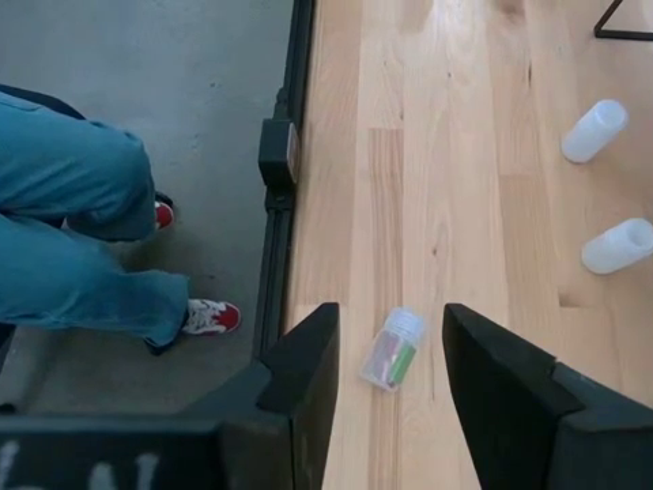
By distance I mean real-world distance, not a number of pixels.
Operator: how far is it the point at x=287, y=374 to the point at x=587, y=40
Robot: around 56.3 cm
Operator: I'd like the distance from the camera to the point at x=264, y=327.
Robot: around 37.9 cm
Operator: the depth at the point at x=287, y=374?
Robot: around 6.8 cm
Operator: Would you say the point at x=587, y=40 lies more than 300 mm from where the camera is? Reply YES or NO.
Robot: YES
